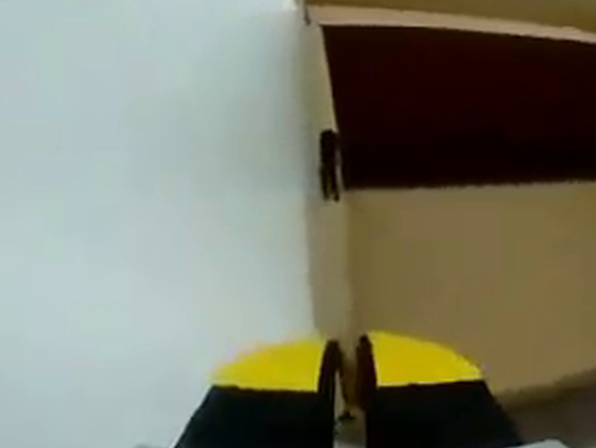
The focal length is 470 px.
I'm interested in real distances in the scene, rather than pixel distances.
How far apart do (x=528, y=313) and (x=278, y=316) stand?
11.6cm

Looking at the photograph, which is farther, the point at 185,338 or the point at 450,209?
the point at 450,209

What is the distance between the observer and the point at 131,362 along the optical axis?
19.7cm

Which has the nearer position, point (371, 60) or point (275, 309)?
point (371, 60)

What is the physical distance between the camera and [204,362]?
0.199 m

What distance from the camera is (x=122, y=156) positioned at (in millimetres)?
255

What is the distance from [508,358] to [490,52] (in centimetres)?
13.9

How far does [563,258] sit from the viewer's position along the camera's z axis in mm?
215

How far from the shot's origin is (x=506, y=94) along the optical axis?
20.7 centimetres

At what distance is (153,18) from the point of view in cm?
32.5

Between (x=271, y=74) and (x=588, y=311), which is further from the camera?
(x=271, y=74)

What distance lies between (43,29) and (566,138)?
0.388m

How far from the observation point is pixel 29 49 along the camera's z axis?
304 mm

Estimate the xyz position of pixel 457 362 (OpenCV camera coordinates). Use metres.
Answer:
(0.033, 0.031, 0.095)

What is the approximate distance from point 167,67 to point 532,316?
10.49 inches

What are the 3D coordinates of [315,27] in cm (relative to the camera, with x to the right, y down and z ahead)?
(0.6, -7.9, 17.8)

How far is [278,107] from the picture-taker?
0.280 metres

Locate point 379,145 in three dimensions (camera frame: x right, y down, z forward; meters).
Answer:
(0.041, -0.039, 0.231)

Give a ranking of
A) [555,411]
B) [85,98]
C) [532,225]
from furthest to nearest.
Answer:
1. [85,98]
2. [532,225]
3. [555,411]

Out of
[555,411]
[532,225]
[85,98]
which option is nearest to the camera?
[555,411]

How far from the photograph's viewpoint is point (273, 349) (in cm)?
10.8

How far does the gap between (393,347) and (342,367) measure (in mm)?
17

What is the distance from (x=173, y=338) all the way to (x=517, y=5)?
349mm
